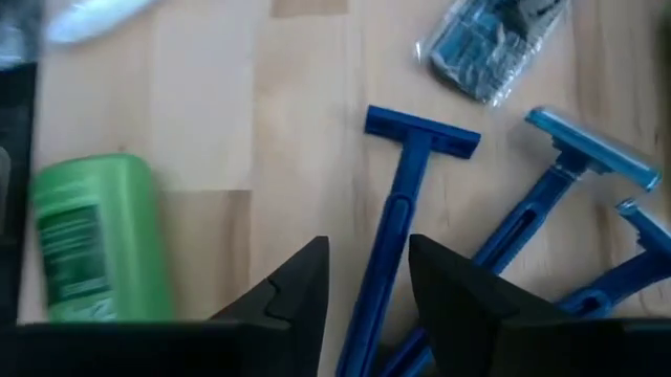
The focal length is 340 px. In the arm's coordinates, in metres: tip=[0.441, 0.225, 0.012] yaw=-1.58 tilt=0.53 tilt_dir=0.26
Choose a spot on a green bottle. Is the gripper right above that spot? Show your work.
Green bottle: at (100, 236)
Spot straight below the gripper: (376, 248)
Gap right in the picture ~ -0.079 m
Gap up in the picture ~ 0.004 m
Picture right, in the arm's axes = (cos(yaw), sin(yaw)) = (cos(-1.58), sin(-1.58)) = (-0.009, -1.000)
Picture up, in the arm's axes = (-sin(yaw), cos(yaw)) = (1.000, -0.009)
Move = gap right * picture right + gap up * picture up = -0.079 * (-0.009, -1.000) + 0.004 * (1.000, -0.009) = (0.005, 0.079) m
Goal = tip + move = (0.441, 0.225) + (0.005, 0.079) = (0.446, 0.304) m
Distance to move = sqrt(0.005**2 + 0.079**2) = 0.079 m
Lined up (within 0.02 m)? 0.079 >= 0.02, so no
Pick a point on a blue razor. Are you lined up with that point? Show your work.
Blue razor: at (404, 211)
Spot straight below the gripper: (376, 248)
Gap right in the picture ~ 0.008 m
Gap up in the picture ~ 0.011 m
Picture right, in the arm's axes = (cos(yaw), sin(yaw)) = (cos(-1.58), sin(-1.58)) = (-0.009, -1.000)
Picture up, in the arm's axes = (-sin(yaw), cos(yaw)) = (1.000, -0.009)
Move = gap right * picture right + gap up * picture up = 0.008 * (-0.009, -1.000) + 0.011 * (1.000, -0.009) = (0.011, -0.008) m
Goal = tip + move = (0.441, 0.225) + (0.011, -0.008) = (0.452, 0.217) m
Distance to move = sqrt(0.011**2 + (-0.008)**2) = 0.014 m
Lined up (within 0.02 m)? 0.014 < 0.02, so yes
